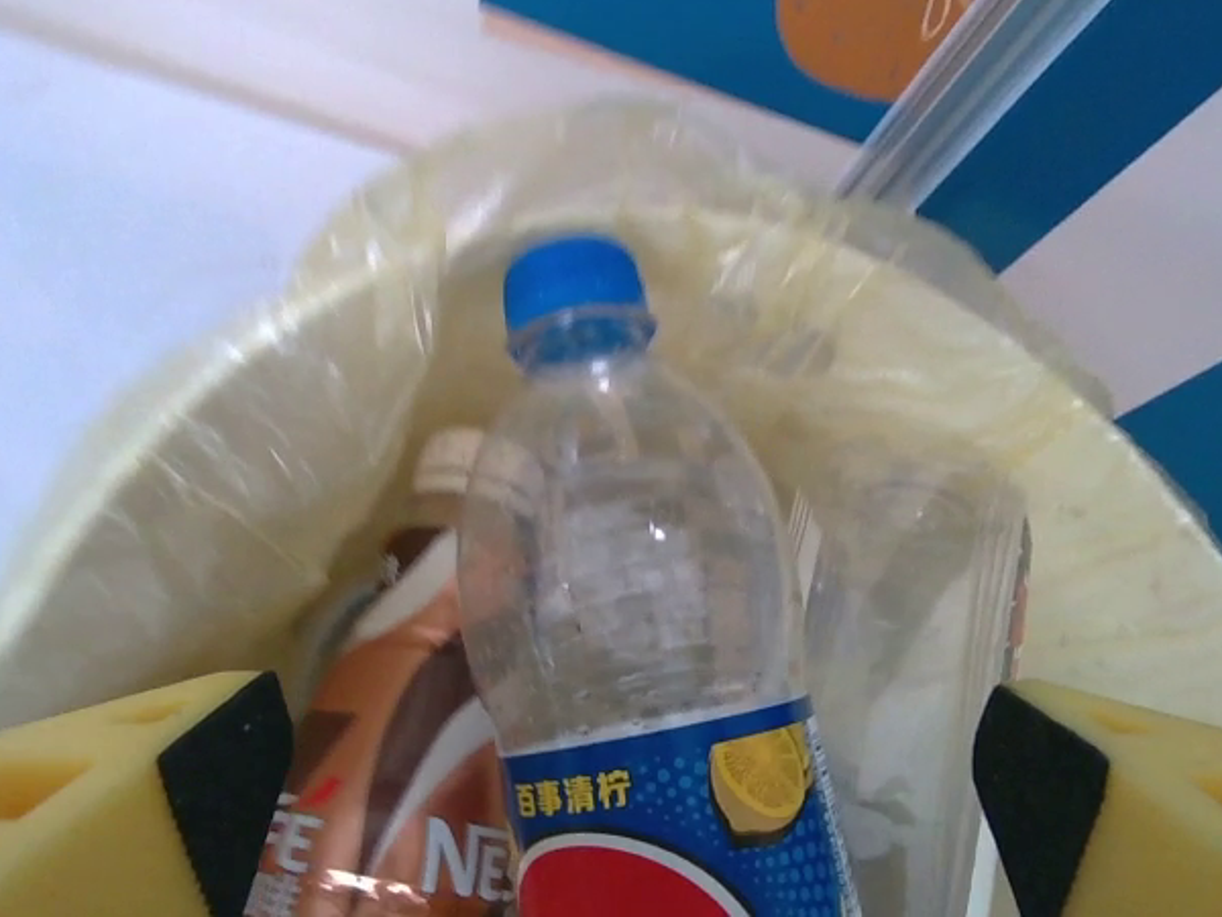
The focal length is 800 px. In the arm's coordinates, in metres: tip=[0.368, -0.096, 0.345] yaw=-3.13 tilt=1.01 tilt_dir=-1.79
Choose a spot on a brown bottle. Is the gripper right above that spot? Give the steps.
Brown bottle: at (381, 754)
Where the gripper would land: (531, 759)
Offset right in the image: about -0.022 m
Offset up in the image: about 0.003 m
Image right, in the arm's axes = (cos(yaw), sin(yaw)) = (cos(-3.13), sin(-3.13)) = (-1.000, -0.012)
Image up, in the arm's axes = (-sin(yaw), cos(yaw)) = (0.012, -1.000)
Move = offset right * image right + offset up * image up = -0.022 * (-1.000, -0.012) + 0.003 * (0.012, -1.000) = (0.022, -0.003) m
Goal = tip + move = (0.368, -0.096) + (0.022, -0.003) = (0.390, -0.099) m
Distance to move = sqrt(0.022^2 + (-0.003)^2) = 0.022 m
Lined up (within 0.02 m)? 0.022 >= 0.02, so no
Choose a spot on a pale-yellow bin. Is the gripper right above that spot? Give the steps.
Pale-yellow bin: at (196, 490)
Where the gripper would land: (531, 759)
Offset right in the image: about -0.062 m
Offset up in the image: about 0.040 m
Image right, in the arm's axes = (cos(yaw), sin(yaw)) = (cos(-3.13), sin(-3.13)) = (-1.000, -0.012)
Image up, in the arm's axes = (-sin(yaw), cos(yaw)) = (0.012, -1.000)
Move = offset right * image right + offset up * image up = -0.062 * (-1.000, -0.012) + 0.040 * (0.012, -1.000) = (0.062, -0.039) m
Goal = tip + move = (0.368, -0.096) + (0.062, -0.039) = (0.430, -0.135) m
Distance to move = sqrt(0.062^2 + (-0.039)^2) = 0.073 m
Lined up (within 0.02 m)? 0.073 >= 0.02, so no
